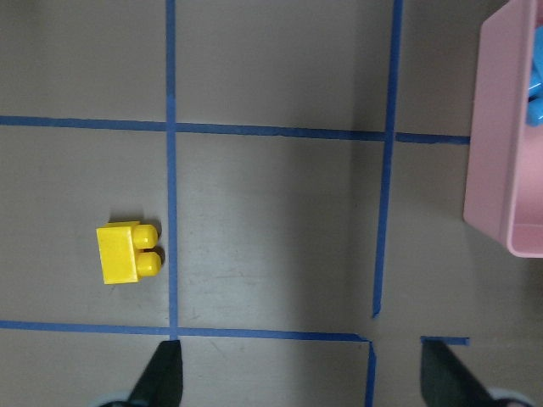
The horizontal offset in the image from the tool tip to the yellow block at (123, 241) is 0.175 m left.
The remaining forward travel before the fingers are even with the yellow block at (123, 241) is 0.263 m.
